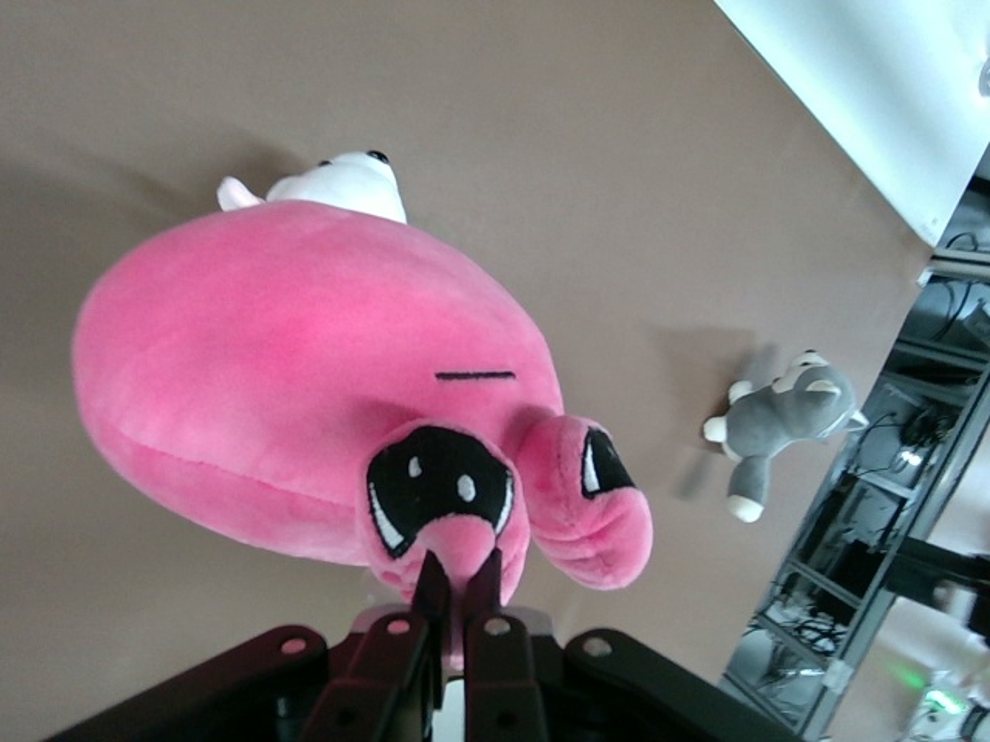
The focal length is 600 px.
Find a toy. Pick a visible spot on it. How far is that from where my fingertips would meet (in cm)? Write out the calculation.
Where the fingertips would meet: at (462, 604), depth ≈ 16.4 cm
Toy: at (303, 374), depth ≈ 19.1 cm
Forward = object depth - fingertip depth = 19.1 - 16.4 = 2.7 cm
Right of the fingertips ≈ -5.2 cm
Down from the fingertips ≈ -6.3 cm
Distance = √(forward² + right² + down²) = √(2.7² + (-5.2)² + (-6.3)²) = 8.6 cm
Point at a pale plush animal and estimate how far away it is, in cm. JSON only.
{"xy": [356, 181], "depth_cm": 41.4}
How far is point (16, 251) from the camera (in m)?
0.45
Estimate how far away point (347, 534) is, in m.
0.19
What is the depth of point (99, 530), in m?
0.54
